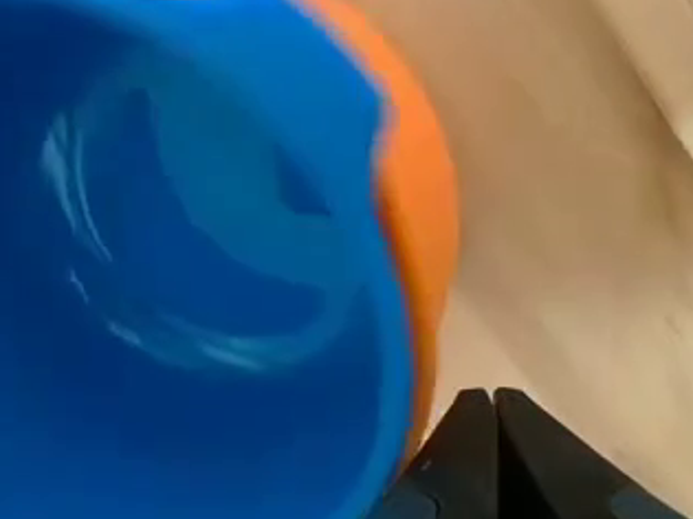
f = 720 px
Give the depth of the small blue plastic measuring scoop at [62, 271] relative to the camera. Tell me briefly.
Depth: 14 centimeters.
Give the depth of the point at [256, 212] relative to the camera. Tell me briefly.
Depth: 13 centimeters.
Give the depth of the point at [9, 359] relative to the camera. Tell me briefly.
Depth: 13 centimeters.
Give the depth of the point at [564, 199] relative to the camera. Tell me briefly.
Depth: 12 centimeters.
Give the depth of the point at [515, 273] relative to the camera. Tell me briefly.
Depth: 13 centimeters.
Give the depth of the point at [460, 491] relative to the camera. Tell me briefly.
Depth: 7 centimeters.
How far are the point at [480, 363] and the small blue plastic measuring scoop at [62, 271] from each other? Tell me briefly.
Close to 8 centimeters.
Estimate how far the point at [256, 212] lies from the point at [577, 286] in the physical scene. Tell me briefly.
Roughly 6 centimeters in a straight line.
